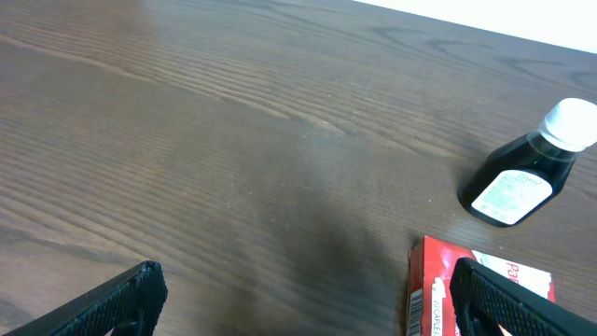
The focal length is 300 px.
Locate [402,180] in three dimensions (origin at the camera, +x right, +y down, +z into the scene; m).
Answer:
(0.095, 0.012, 0.282)

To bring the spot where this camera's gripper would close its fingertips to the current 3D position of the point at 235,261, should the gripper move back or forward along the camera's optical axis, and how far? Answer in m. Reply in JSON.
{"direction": "forward", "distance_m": 0.124}

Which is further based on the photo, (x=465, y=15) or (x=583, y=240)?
(x=465, y=15)

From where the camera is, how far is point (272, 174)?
0.893 ft

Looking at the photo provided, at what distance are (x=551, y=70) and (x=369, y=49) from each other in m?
0.277

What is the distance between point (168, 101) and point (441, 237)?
0.296m

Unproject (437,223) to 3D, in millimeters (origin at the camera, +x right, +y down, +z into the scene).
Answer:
(117, 47, 256)

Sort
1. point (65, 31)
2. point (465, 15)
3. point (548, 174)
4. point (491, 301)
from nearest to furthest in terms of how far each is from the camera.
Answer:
point (491, 301) → point (548, 174) → point (65, 31) → point (465, 15)

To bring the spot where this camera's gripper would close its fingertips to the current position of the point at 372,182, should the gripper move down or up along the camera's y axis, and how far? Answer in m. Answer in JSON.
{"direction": "up", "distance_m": 0.021}

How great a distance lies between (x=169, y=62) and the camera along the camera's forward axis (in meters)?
0.366

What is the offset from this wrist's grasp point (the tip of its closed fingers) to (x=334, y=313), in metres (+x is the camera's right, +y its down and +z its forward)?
(0.024, 0.064, 0.108)

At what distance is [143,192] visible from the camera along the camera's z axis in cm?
24.8

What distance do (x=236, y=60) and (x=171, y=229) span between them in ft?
0.784

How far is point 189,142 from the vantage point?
28.7 cm

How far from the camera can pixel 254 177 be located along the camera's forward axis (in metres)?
0.268

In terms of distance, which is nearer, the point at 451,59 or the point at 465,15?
the point at 451,59

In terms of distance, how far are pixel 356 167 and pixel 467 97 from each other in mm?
202

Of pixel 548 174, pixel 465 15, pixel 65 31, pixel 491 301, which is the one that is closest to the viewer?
pixel 491 301

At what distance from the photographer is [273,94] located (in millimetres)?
344

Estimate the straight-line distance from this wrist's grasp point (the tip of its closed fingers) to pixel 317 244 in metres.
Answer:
0.141

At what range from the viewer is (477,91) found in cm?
39.0

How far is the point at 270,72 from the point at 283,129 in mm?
101

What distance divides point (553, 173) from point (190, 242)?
0.261 meters

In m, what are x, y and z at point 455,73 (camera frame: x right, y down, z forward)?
(0.213, -0.130, 0.413)

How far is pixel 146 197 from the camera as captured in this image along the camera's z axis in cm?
24.5

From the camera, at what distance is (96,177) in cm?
25.3

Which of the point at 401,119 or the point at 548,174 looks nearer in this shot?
the point at 548,174
